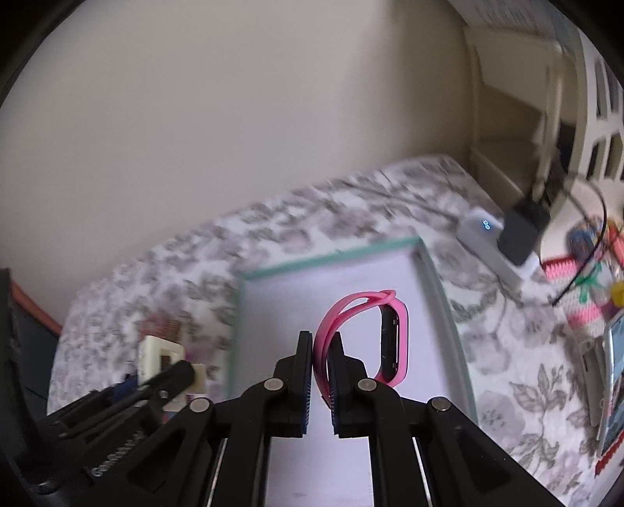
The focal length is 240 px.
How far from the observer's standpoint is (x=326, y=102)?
0.335 meters

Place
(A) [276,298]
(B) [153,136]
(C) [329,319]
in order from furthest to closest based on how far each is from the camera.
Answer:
(B) [153,136] > (A) [276,298] > (C) [329,319]

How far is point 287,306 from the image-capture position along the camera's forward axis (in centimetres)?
29.0

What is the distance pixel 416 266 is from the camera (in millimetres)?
271

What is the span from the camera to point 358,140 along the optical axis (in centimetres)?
39.2

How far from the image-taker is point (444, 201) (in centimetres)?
32.3

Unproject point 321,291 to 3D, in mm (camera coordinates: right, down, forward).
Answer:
(6, 19, 290)

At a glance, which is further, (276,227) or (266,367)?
(276,227)

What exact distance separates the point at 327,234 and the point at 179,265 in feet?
0.954

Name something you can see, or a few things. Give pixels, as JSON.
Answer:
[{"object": "pink rubber fitness band", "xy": [367, 339]}]

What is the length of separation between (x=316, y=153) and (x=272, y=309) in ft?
0.975

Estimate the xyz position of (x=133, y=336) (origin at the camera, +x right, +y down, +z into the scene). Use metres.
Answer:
(-0.343, 0.115, 0.345)

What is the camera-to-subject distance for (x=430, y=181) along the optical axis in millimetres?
355

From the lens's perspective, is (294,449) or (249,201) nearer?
(294,449)

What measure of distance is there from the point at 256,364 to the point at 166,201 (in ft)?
1.345

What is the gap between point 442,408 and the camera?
0.207 ft

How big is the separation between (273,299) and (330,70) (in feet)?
1.238

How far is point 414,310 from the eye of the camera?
9.54 inches
